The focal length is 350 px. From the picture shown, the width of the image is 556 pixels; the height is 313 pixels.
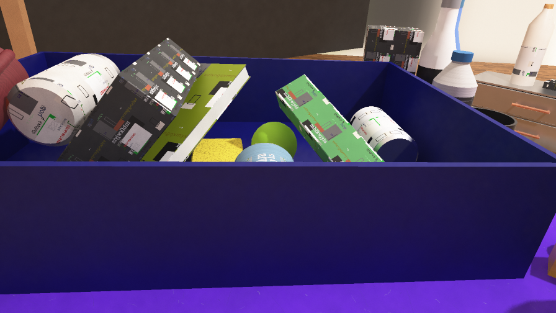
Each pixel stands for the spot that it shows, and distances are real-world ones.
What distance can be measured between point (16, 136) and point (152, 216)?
378 mm

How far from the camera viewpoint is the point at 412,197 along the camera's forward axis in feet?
0.905

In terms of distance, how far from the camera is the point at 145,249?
0.911 ft

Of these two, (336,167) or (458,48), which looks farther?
(458,48)

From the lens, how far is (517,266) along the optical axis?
32.1 cm

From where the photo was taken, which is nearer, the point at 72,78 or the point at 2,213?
the point at 2,213

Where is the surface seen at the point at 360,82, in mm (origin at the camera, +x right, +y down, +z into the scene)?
(152, -136, 636)

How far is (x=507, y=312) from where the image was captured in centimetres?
29.3

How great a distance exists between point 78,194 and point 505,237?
349 millimetres

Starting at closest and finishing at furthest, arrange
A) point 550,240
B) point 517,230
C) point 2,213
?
point 2,213
point 517,230
point 550,240

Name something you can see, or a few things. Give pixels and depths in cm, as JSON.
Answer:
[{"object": "can", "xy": [385, 135], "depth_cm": 46.1}, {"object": "box", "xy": [136, 107], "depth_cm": 31.6}, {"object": "jar", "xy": [59, 98], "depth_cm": 33.1}]

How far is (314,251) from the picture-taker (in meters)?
0.293

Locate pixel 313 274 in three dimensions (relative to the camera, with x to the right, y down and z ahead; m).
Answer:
(0.031, 0.104, 0.305)

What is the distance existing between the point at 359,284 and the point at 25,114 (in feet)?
1.160

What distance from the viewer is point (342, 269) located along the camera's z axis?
30.5 centimetres

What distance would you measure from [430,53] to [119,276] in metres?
0.587

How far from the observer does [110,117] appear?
0.318 metres

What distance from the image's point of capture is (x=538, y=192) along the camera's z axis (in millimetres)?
284
